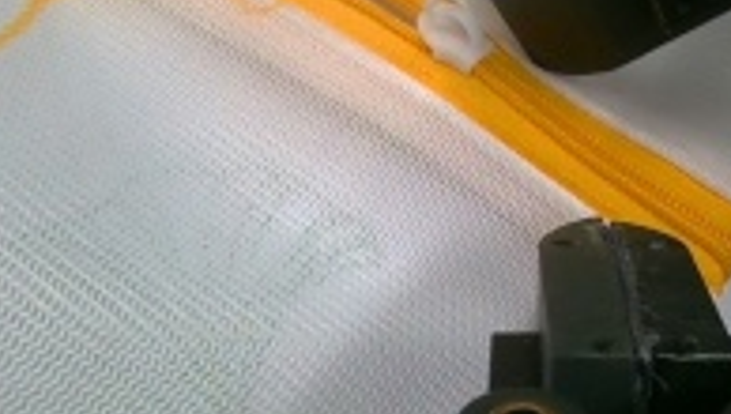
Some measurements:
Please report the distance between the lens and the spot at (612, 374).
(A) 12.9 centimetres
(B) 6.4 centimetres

(B) 6.4 centimetres

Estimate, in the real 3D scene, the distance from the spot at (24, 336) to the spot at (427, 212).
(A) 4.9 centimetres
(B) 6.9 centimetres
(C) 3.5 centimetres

(A) 4.9 centimetres

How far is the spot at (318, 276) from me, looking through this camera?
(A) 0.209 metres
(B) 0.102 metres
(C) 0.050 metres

(B) 0.102 metres

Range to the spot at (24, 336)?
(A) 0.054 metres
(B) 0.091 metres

(B) 0.091 metres

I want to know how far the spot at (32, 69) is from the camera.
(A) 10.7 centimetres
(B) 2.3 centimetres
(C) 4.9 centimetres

(A) 10.7 centimetres

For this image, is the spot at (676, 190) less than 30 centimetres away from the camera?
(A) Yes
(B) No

(A) Yes

